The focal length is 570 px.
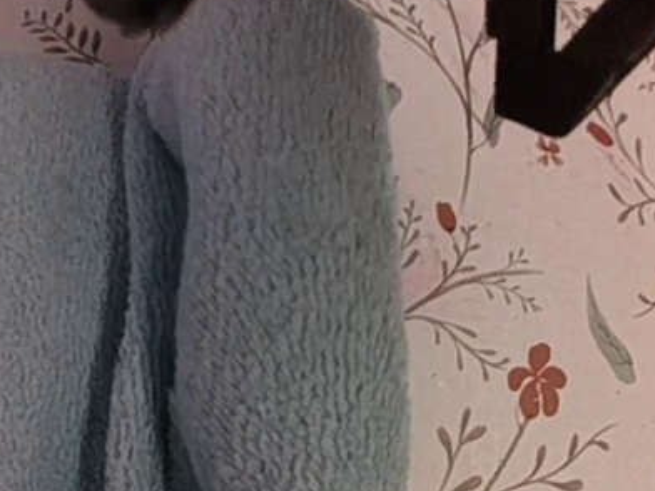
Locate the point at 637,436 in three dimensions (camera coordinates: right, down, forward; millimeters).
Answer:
(86, 51, 135)

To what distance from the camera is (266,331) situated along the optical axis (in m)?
0.079

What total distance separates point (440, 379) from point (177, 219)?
0.069m

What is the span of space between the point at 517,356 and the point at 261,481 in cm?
8.3

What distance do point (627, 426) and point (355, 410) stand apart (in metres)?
0.100

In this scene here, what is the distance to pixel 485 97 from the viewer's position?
0.533 feet

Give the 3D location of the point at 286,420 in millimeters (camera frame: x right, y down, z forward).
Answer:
(-6, 24, 76)

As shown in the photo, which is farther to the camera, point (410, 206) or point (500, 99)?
point (410, 206)

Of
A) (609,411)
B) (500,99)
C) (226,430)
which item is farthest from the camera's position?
(609,411)

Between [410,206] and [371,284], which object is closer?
[371,284]

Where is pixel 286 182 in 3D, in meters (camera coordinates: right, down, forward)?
(-0.006, -0.009, 0.083)

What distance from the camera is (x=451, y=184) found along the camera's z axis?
148 mm

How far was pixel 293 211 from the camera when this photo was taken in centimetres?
8.3

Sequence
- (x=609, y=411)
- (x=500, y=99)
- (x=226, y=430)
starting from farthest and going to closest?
(x=609, y=411) → (x=500, y=99) → (x=226, y=430)

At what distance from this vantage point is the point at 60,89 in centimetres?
11.9

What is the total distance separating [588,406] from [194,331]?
107 mm

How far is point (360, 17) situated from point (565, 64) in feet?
0.120

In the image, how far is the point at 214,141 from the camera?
0.084 m

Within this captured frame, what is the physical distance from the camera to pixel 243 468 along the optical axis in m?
0.075

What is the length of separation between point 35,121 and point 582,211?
147mm

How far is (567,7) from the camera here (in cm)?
19.2

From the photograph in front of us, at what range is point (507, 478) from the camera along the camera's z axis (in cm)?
12.3

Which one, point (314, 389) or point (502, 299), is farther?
point (502, 299)
